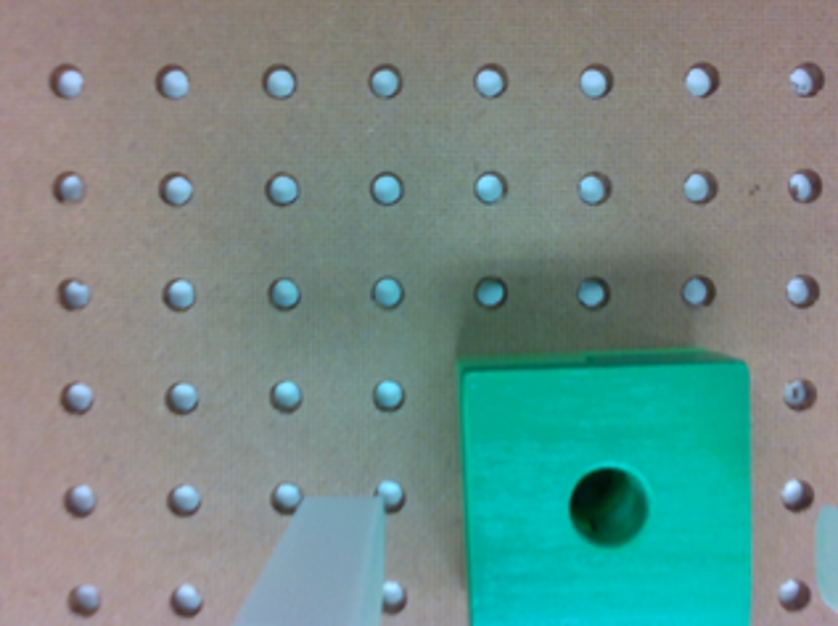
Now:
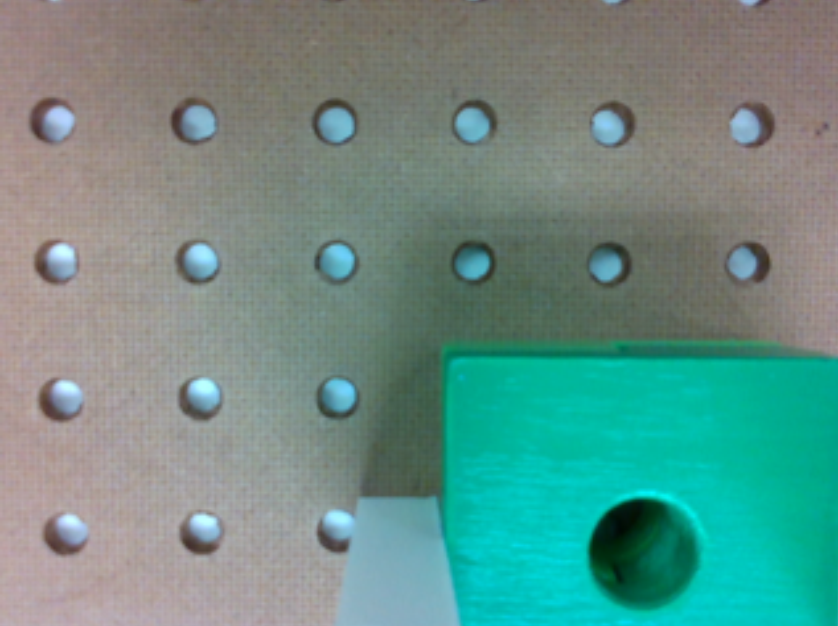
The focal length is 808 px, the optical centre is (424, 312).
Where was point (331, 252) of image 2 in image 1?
[383, 285]
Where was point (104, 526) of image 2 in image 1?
[213, 495]
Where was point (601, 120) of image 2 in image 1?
[586, 185]
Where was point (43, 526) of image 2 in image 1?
[166, 496]
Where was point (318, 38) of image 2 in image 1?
[374, 127]
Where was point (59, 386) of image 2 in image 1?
[180, 388]
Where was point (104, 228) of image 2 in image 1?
[214, 270]
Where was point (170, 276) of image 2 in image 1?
[263, 305]
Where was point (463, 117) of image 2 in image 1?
[483, 183]
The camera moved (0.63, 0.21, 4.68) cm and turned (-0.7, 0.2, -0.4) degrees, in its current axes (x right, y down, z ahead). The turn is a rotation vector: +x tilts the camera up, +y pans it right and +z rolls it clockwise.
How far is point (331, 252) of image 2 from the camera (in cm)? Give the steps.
Match in image 1: (383, 285)
Lens distortion: small
With the camera's turn undone = (383, 285) rotated by (0.7, -0.2, 0.4) degrees = (380, 275)
Shift in x = 380 - 331 = 49 px
Pixels from centre = 380 - 424 = -44 px
Depth = (focal length · move right - pixels from centre · move ahead) / shift = (808 · 0.63 - (-44) · 4.68) / 49 = (509.04 - (-205.92)) / 49 = 714.96 / 49 = 14.6 cm
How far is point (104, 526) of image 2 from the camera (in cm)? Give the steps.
Match in image 1: (213, 495)
Lens distortion: small
With the camera's turn undone = (213, 495) rotated by (0.7, -0.2, 0.4) degrees = (209, 483)
Shift in x = 209 - 104 = 105 px
Pixels from centre = 209 - 424 = -215 px
Depth = (focal length · move right - pixels from centre · move ahead) / shift = (808 · 0.63 - (-215) · 4.68) / 105 = (509.04 - (-1006.2)) / 105 = 1515.24 / 105 = 14.4 cm
